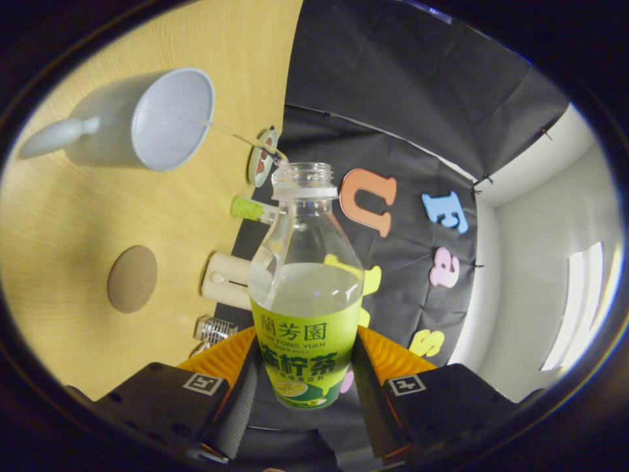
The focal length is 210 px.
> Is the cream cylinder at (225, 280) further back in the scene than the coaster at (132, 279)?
yes
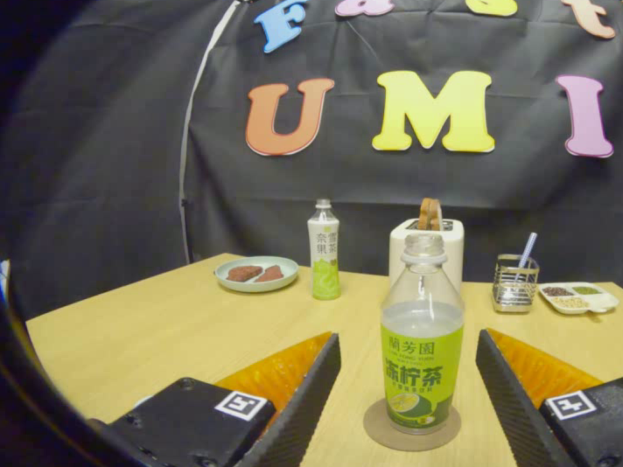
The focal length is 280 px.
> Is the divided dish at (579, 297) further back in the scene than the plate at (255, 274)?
no
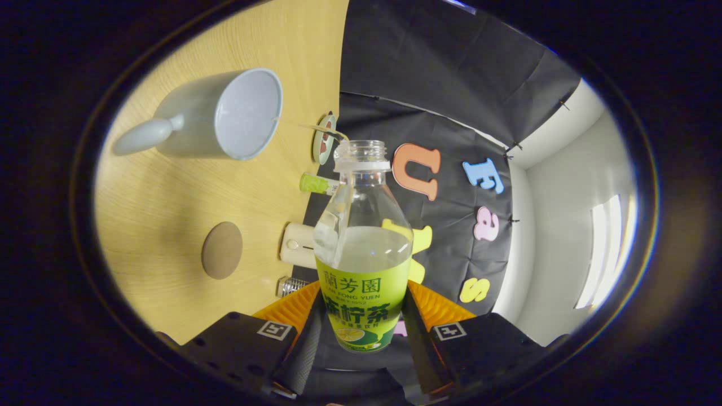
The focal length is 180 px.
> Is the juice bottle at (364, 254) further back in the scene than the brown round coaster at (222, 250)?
no
